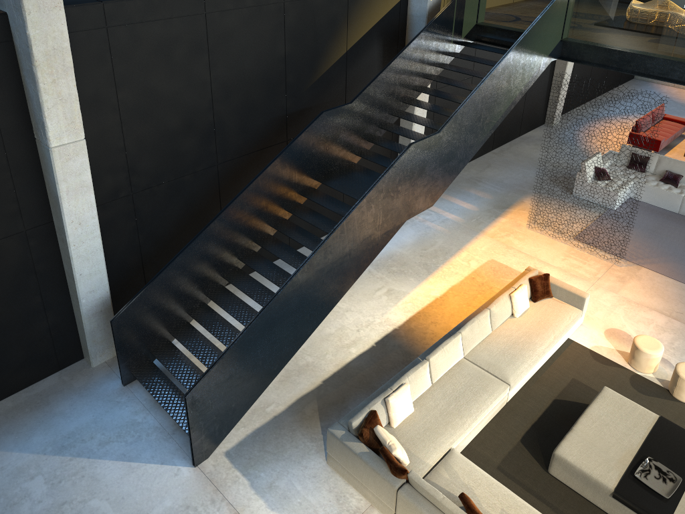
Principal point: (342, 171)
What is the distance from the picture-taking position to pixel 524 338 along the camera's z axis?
330 inches

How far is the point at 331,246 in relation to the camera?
738 cm

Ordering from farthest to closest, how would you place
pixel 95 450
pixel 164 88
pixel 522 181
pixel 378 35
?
pixel 522 181 > pixel 378 35 > pixel 164 88 > pixel 95 450

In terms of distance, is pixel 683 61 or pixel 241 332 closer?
pixel 241 332

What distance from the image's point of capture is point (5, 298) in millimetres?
7278

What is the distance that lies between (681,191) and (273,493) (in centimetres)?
1054

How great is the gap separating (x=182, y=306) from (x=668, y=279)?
833cm

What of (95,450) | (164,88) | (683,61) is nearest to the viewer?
(95,450)

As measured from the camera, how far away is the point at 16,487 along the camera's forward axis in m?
6.59

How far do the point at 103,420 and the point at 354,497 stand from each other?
3.32 meters

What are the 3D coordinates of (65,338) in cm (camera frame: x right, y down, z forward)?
(-381, 230, 806)

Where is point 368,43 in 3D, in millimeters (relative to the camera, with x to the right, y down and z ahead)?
(478, -2301, 10610)

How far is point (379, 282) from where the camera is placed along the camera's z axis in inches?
401

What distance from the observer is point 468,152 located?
9.15m

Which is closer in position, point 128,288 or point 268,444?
point 268,444

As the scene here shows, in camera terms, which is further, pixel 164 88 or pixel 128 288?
pixel 128 288

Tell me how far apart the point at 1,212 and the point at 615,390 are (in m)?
8.24

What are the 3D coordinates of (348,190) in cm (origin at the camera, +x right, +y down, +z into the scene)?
(10, 30, 909)

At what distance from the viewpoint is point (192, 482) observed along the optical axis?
6.69 m

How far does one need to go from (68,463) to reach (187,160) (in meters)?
4.08

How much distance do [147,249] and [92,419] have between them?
232 centimetres

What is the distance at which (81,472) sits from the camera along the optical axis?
6.77m

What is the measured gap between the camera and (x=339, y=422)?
674cm
